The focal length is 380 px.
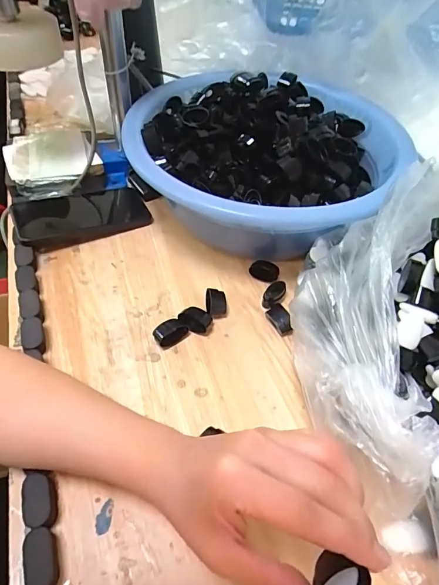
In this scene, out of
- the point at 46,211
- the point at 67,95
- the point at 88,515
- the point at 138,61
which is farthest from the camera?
the point at 67,95

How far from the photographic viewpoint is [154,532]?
0.922ft

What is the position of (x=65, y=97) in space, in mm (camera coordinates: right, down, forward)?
(-284, -360, 702)

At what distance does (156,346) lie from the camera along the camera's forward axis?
387 mm

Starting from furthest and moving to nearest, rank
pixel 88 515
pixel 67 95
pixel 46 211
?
pixel 67 95, pixel 46 211, pixel 88 515

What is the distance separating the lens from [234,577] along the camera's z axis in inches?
7.78

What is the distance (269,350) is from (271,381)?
3.8cm

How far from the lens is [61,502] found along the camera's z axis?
29.0 cm

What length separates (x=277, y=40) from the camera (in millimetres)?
614

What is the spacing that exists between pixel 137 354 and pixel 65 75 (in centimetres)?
57.7

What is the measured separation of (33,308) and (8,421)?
0.16 m

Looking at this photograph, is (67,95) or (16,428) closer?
(16,428)

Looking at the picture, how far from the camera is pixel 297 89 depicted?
0.58m

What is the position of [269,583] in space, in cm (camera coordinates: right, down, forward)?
(2.5, 14.7, 19.2)

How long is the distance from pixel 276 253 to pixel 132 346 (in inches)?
7.94

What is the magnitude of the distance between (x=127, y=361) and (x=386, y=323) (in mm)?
238

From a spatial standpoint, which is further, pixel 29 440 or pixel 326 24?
pixel 326 24

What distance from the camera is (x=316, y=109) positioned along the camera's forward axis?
1.877 feet

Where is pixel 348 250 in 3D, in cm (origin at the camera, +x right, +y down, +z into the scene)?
(11.1, -3.6, 32.8)

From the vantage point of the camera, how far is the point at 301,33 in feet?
2.02

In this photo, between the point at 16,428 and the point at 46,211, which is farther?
the point at 46,211

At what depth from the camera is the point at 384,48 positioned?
50.3cm

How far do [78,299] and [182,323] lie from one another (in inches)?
4.84
